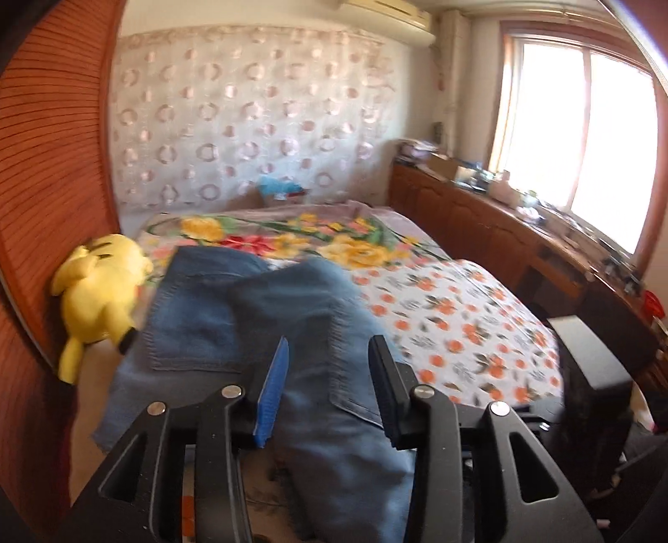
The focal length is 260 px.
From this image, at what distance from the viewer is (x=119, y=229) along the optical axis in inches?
34.14

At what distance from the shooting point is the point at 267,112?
1615mm

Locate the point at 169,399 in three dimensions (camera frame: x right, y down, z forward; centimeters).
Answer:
(-13.4, 10.3, 16.1)

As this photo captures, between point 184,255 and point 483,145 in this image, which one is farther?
point 483,145

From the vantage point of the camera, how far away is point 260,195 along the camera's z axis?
194.4cm

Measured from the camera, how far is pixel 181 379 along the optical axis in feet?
0.601

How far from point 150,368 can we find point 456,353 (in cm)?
36.6

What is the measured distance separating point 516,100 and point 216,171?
2.418 meters

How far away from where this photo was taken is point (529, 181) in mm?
1443

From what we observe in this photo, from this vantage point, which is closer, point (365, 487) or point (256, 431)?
point (256, 431)

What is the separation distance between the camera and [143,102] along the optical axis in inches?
45.40

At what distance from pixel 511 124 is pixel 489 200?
754mm

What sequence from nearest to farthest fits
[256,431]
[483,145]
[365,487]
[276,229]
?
[256,431]
[365,487]
[276,229]
[483,145]

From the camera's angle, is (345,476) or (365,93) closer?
(345,476)

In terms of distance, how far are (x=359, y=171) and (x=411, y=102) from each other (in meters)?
0.857

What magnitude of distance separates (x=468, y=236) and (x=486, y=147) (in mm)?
830

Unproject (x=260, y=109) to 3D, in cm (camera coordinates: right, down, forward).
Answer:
(-52.9, -118.9, 158.2)

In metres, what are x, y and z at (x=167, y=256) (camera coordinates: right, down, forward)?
(-0.602, -0.060, 0.801)

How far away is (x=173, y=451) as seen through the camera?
0.165ft

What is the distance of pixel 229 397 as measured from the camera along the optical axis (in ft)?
0.227

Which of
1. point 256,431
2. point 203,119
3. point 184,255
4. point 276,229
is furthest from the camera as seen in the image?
point 203,119

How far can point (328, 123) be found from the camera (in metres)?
1.823

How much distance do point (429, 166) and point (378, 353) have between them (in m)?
2.110
